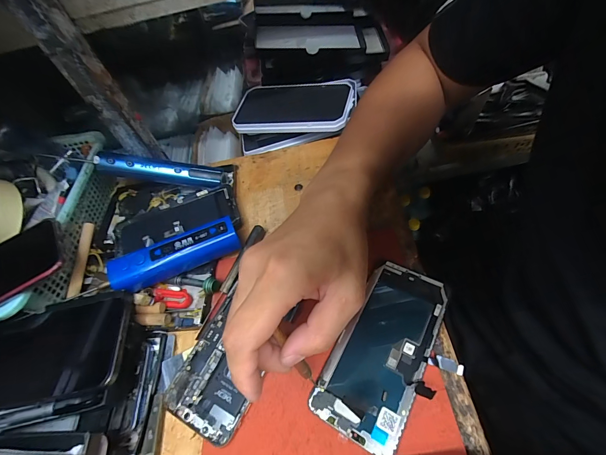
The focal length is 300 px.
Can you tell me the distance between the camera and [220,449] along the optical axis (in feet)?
0.80

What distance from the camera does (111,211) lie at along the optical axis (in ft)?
1.38

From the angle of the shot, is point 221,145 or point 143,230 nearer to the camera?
point 143,230

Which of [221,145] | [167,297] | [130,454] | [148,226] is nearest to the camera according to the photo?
[130,454]

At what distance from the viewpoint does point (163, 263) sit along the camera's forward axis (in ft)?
1.00

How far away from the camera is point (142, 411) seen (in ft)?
0.91

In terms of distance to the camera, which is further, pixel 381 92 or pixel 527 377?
pixel 527 377

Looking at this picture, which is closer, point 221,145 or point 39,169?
point 39,169

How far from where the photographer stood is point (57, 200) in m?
0.36

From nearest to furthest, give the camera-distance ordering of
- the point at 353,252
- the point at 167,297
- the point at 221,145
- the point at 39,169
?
the point at 353,252, the point at 167,297, the point at 39,169, the point at 221,145

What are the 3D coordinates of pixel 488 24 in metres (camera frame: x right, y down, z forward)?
(0.160, -0.176, 0.261)

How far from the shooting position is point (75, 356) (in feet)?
1.42

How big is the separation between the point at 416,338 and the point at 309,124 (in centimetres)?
30.0

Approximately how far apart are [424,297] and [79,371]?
0.47 meters

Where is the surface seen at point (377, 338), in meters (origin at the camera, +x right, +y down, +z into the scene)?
(0.067, 0.100, 0.273)

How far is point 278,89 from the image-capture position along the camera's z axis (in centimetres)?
48.3

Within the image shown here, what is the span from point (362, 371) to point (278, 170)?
273mm

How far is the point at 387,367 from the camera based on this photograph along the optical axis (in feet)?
0.84

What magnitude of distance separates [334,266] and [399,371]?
5.11 inches

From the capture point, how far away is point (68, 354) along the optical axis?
43.0 cm

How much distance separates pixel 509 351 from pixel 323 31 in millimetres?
541

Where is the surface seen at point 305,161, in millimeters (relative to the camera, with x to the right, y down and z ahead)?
(4, -93, 425)

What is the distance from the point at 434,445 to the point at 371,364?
0.226ft
